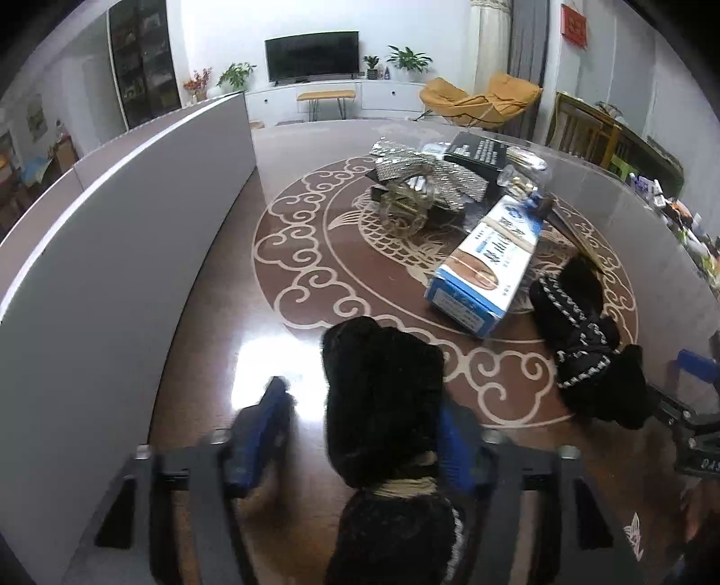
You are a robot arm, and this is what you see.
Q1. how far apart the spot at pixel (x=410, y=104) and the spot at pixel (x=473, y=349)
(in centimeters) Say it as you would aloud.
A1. Two hundred seventy-four centimetres.

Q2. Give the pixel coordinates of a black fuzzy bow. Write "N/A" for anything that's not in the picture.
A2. (x=383, y=405)

